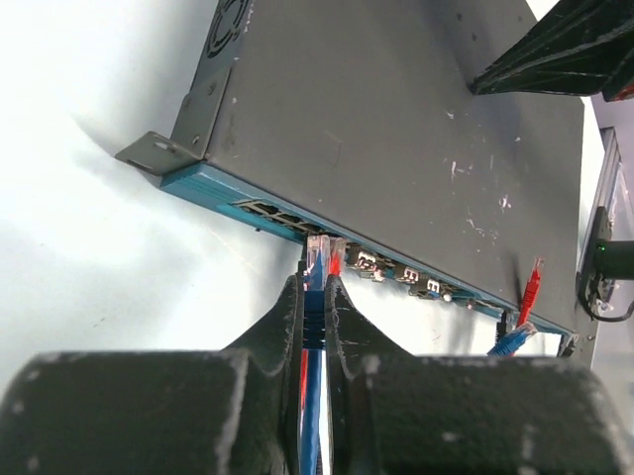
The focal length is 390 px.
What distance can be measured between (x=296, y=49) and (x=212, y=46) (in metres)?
0.041

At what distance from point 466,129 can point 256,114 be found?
7.03 inches

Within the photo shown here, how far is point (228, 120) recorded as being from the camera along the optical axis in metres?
0.149

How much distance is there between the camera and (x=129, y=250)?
0.165 metres

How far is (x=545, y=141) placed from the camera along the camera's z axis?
38.3 centimetres

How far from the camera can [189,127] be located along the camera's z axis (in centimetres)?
16.1

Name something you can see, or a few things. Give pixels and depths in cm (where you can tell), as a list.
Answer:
- blue-cabled plug [319, 257]
- switch [396, 129]: 22.2 cm

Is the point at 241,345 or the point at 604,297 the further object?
the point at 604,297

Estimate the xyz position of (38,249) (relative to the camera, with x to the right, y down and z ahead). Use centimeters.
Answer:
(-10.5, 0.3, 14.3)

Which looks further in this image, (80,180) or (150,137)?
(80,180)

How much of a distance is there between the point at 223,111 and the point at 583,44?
0.221 metres

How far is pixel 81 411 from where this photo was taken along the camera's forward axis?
0.032 meters

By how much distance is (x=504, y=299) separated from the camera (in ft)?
1.013

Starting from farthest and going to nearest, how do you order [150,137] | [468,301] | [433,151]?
[468,301], [433,151], [150,137]

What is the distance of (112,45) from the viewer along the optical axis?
0.532 ft

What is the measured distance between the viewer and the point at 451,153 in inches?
10.29

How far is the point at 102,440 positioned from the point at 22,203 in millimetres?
146

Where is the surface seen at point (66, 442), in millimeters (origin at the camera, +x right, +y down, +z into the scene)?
(-20, 16, 30)
